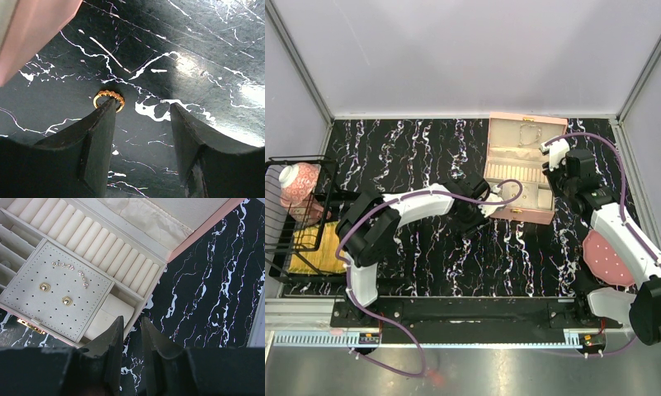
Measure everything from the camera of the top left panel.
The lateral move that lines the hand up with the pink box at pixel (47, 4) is 24 mm left.
